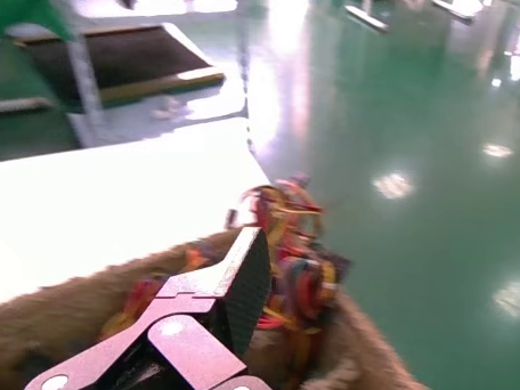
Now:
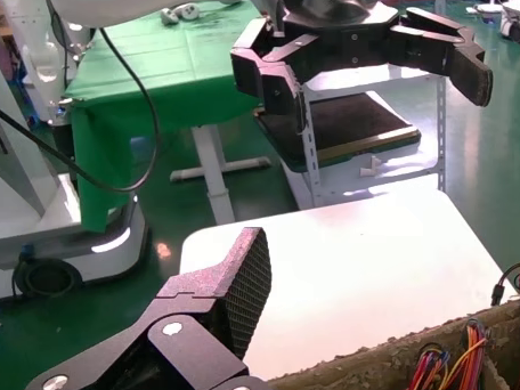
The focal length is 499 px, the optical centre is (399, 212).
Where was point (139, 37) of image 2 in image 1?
out of view
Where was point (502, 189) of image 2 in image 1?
[319, 137]
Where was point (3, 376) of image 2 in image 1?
out of view
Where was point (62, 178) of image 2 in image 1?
out of view
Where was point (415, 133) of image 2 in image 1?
[220, 75]
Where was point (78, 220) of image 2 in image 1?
out of view
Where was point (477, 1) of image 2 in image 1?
out of view
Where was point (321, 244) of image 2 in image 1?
[90, 189]
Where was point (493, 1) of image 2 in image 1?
out of view
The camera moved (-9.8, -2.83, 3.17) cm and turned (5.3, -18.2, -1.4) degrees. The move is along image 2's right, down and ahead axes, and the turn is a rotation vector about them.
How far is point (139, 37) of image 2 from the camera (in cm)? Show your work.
Match in image 1: out of view, so can't triangulate
Depth ≈ 165.5 cm
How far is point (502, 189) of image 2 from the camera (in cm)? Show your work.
Match in image 1: (319, 137)
Lens distortion: small
Corrected for the turn = (319, 137) rotated by (-5.3, 18.2, 1.4) degrees = (480, 184)
Disparity in x = 480 - 502 = -22 px
Pixels from centre = 480 - 399 = 81 px
Depth = (focal length · move right - pixels from centre · move ahead) / disparity = (499 · (-9.8) - 81 · 3.17) / (-22) = (-4890.2 - 256.77) / (-22) = -5146.97 / (-22) = 234.0 cm
